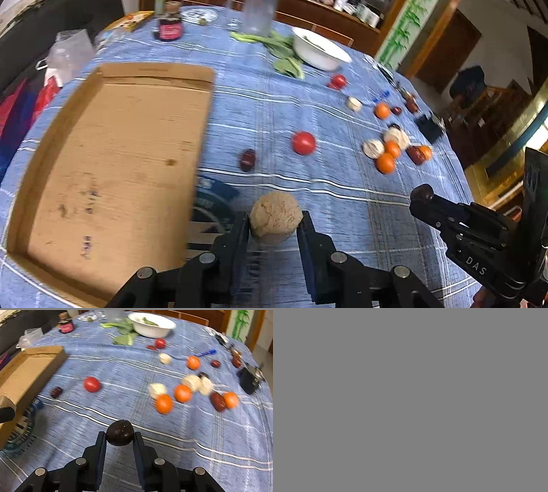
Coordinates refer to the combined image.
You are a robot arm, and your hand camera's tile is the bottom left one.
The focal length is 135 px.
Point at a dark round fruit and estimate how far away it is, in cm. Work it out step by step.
Pixel: (120, 432)
Edges: (106, 432), (134, 432)
Size in pixels = 134 - 106 = 28 px
Real size ≈ 2.5 cm
Distance = focal length * real size / size in pixels = 135 * 2.5 / 28 = 12.1 cm
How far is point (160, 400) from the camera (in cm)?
20.8
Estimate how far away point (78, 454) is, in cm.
18.5
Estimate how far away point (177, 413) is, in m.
0.22
